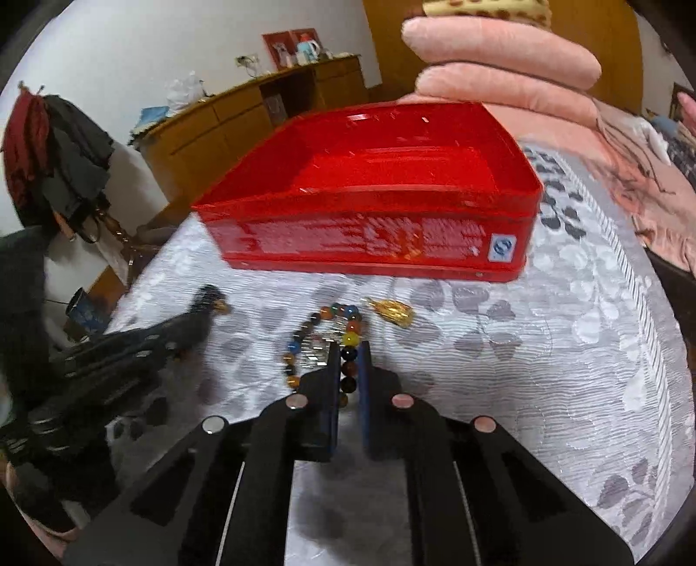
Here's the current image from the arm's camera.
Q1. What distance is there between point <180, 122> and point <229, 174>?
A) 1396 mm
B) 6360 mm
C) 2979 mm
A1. A

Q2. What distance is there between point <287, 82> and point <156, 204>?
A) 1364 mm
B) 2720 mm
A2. A

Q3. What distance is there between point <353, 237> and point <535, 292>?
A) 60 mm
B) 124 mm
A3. B

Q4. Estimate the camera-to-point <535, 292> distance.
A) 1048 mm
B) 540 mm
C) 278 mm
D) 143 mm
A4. D

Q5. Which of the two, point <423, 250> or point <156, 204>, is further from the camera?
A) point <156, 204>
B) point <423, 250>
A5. A

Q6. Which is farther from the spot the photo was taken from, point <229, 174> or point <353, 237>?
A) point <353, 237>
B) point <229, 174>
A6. B

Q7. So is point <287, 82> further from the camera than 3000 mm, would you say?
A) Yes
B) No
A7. B

